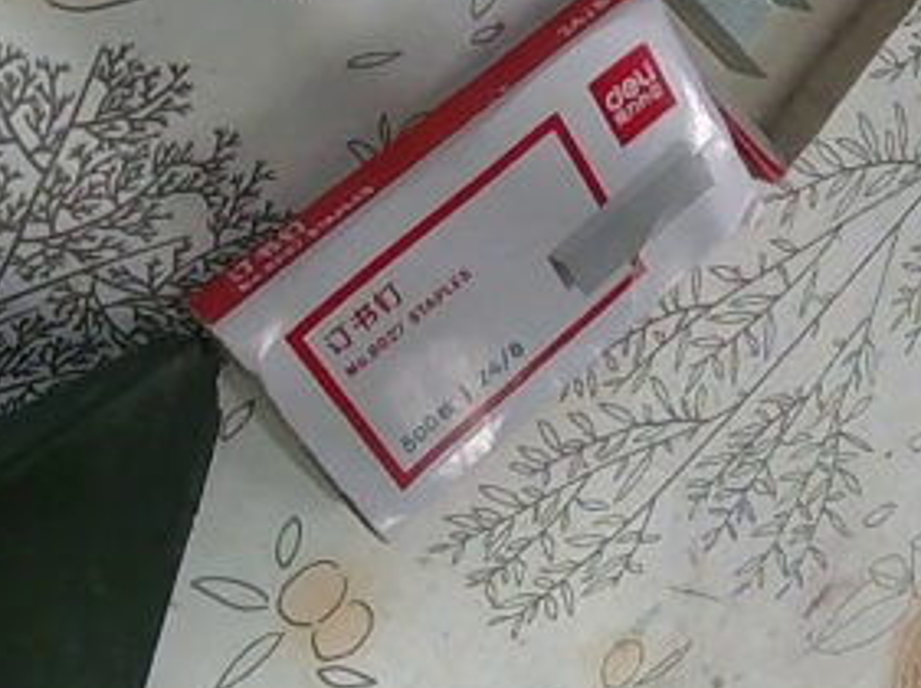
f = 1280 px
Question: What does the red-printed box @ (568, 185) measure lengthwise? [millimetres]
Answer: 68 mm

